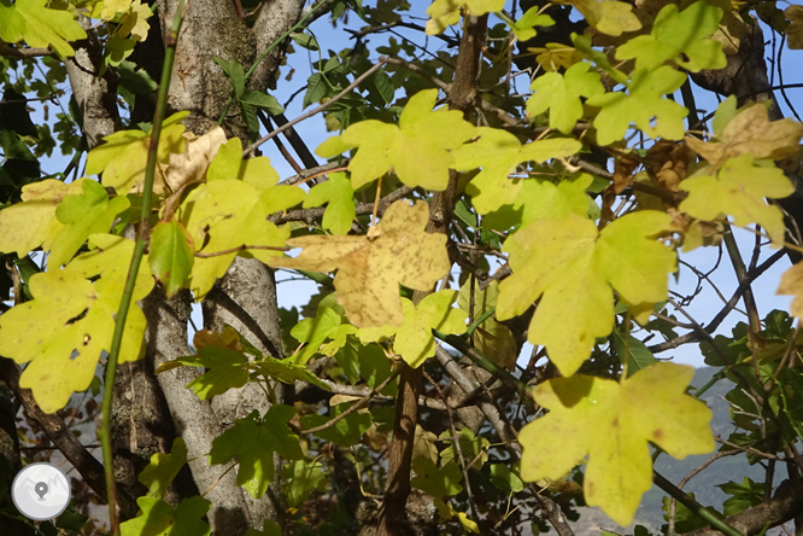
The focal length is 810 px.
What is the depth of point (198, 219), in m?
0.330
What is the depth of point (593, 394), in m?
0.294
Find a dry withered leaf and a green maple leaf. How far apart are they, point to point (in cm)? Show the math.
Dry withered leaf: pixel (377, 263), depth: about 31.0 cm
Green maple leaf: pixel (615, 431), depth: about 28.5 cm
Gap across the image: about 10.3 cm
Depth gap = 31.0 - 28.5 = 2.5 cm
Distance = sqrt(gap across the image^2 + depth gap^2) = sqrt(10.3^2 + 2.5^2) = 10.6 cm
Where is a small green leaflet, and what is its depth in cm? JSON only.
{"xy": [404, 144], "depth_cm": 32.2}
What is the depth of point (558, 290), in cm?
28.4
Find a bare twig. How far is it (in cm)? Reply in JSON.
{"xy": [315, 109], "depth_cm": 35.0}
